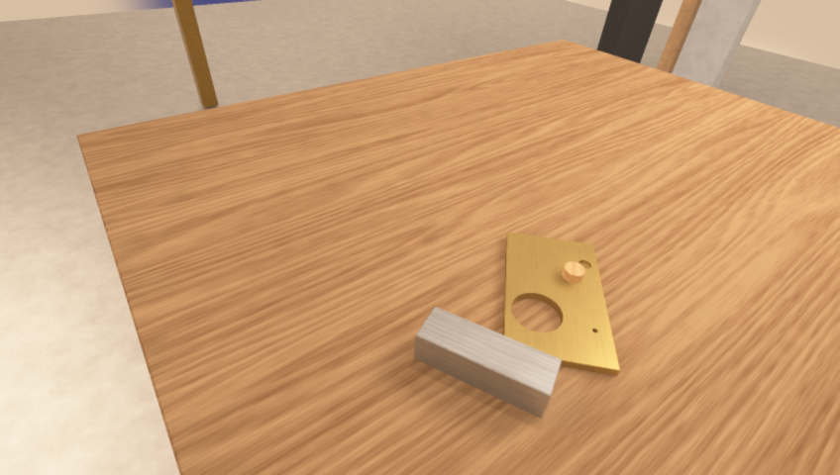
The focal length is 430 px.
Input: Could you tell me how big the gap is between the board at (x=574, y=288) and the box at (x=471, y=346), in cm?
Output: 0.5 cm
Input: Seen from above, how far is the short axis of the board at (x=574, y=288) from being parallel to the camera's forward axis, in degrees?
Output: 80°
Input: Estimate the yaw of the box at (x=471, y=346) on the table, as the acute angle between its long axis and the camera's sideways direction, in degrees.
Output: 27°
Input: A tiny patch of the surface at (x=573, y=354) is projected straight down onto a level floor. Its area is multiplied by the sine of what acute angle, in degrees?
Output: 90°
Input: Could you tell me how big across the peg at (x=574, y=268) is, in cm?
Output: 2.0 cm
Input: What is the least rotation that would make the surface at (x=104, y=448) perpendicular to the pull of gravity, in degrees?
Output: 0°
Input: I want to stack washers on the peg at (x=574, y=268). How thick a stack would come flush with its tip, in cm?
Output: 1.0 cm
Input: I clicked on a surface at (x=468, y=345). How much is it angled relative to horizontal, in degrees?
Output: 0°
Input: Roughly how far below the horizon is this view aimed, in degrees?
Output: 39°
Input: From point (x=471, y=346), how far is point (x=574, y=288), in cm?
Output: 14.5 cm
